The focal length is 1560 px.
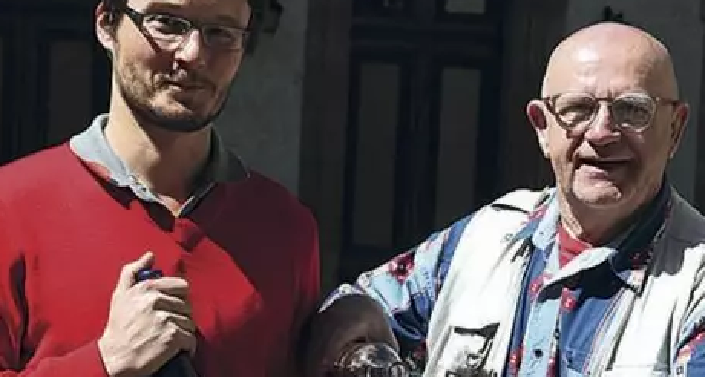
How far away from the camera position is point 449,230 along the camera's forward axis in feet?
9.07

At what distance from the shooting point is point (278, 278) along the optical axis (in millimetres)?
2313

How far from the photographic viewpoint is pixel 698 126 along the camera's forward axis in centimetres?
997

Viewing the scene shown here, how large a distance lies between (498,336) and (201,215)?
0.53 meters

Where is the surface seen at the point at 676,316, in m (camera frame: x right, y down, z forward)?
(0.48, 0.19, 2.28)

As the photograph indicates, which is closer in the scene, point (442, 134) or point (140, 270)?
point (140, 270)

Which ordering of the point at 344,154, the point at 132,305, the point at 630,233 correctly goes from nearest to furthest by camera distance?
1. the point at 132,305
2. the point at 630,233
3. the point at 344,154

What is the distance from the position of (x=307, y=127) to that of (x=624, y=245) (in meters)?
7.30

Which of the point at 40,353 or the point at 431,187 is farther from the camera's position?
the point at 431,187

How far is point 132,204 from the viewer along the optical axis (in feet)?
7.27

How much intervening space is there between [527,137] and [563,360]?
24.9 feet

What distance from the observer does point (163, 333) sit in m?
2.00

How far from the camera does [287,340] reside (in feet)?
7.72

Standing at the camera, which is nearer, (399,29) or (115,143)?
(115,143)

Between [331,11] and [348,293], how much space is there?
23.5 feet

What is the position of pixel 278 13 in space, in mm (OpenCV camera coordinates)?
(-451, -1065, 9460)

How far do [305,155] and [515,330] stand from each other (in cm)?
722

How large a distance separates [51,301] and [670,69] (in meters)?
0.98

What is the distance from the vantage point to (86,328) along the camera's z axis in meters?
2.14

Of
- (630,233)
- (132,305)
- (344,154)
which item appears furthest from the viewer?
(344,154)

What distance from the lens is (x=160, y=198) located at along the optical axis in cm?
225

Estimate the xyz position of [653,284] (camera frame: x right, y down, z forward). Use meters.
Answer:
(0.45, 0.14, 2.32)

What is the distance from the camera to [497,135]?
396 inches
